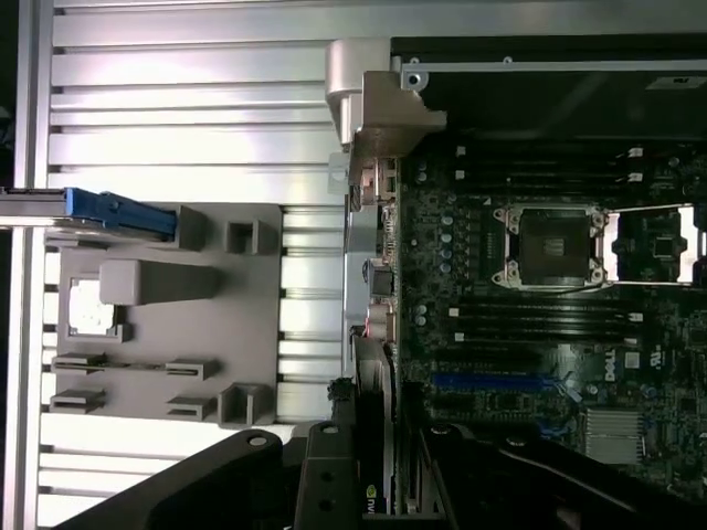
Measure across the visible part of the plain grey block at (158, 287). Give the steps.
Actual size ≈ 2.9 cm
Endpoints: (158, 262), (158, 303)
Size in the image = 303 - 262 = 41 px
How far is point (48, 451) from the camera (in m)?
0.430
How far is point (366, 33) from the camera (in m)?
0.404
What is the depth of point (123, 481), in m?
0.419
